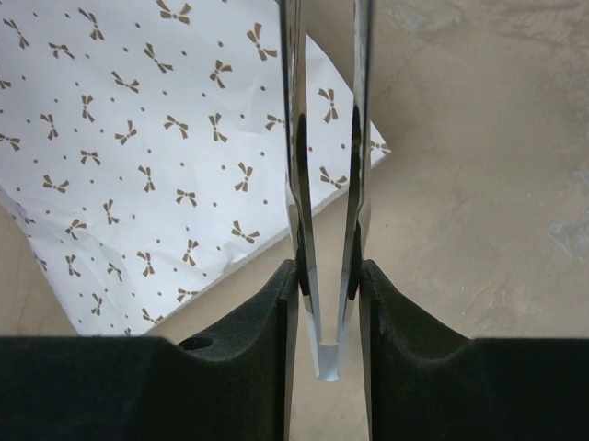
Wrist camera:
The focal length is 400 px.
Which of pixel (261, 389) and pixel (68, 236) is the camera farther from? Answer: As for pixel (261, 389) and pixel (68, 236), the farther away is pixel (68, 236).
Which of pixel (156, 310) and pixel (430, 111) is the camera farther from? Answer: As for pixel (156, 310) and pixel (430, 111), the farther away is pixel (156, 310).
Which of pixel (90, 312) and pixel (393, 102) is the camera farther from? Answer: As for pixel (90, 312) and pixel (393, 102), the farther away is pixel (90, 312).
